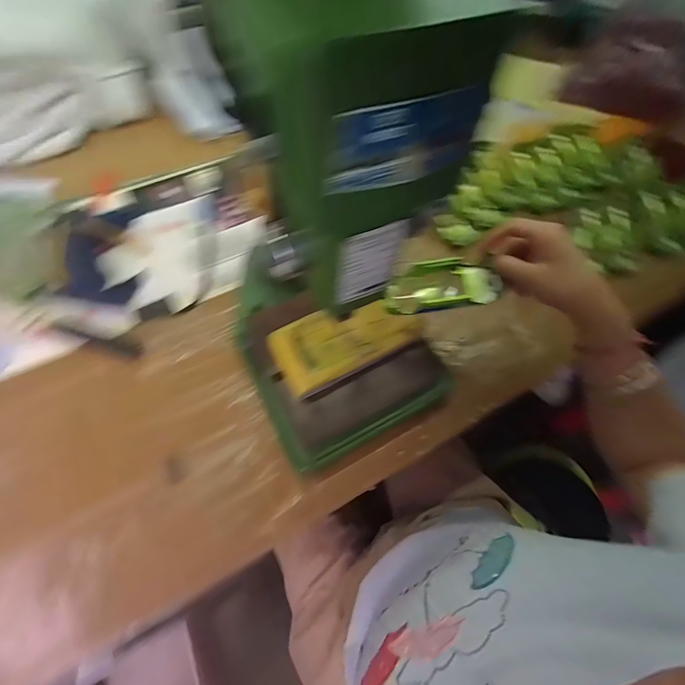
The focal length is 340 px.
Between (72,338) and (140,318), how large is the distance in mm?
78

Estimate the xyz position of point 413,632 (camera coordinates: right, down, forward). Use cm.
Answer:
(5.3, 21.6, 25.6)

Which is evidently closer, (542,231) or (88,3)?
(542,231)

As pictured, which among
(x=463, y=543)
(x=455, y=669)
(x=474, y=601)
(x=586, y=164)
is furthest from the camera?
(x=586, y=164)

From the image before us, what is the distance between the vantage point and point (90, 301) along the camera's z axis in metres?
0.454

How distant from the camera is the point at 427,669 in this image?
23.2 cm

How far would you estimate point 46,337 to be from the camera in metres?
0.419

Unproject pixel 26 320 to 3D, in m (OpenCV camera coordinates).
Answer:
(-0.393, -0.027, 0.427)

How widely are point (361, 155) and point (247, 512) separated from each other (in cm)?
37.5

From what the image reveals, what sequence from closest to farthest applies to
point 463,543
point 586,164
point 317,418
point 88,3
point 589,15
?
point 463,543, point 317,418, point 88,3, point 586,164, point 589,15

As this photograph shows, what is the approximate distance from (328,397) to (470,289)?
0.648 ft

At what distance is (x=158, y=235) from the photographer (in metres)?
0.517

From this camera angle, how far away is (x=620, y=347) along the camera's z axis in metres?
0.335

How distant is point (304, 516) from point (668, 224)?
2.445 ft

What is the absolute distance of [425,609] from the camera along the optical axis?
267 millimetres

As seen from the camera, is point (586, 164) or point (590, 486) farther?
point (590, 486)

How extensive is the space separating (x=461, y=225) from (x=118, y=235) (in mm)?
525

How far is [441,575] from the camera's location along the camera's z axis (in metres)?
0.284

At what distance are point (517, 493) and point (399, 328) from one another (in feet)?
2.446

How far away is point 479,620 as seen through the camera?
0.802 ft

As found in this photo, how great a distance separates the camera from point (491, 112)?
27.93 inches

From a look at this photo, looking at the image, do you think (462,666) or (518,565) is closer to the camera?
(462,666)

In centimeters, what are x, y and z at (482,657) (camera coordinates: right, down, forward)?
(9.3, 21.0, 22.9)
